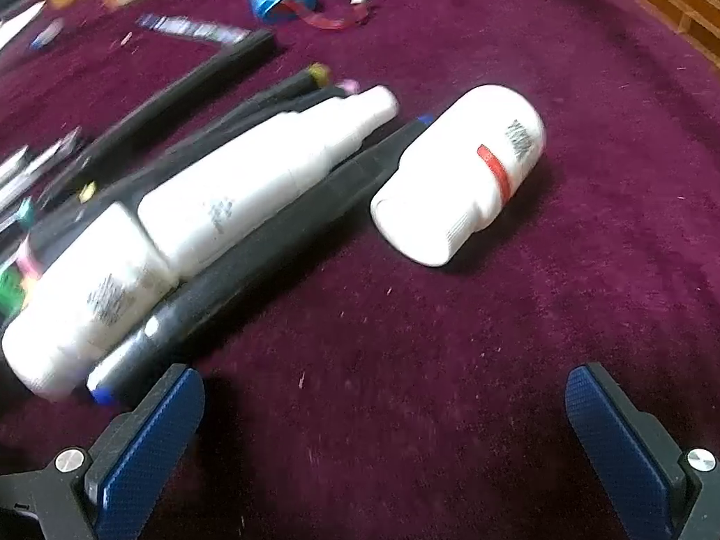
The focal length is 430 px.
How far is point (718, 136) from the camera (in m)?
0.16
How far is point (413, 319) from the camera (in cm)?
12.6
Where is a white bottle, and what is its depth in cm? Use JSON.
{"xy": [456, 176], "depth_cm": 11.7}
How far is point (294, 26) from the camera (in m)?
0.23
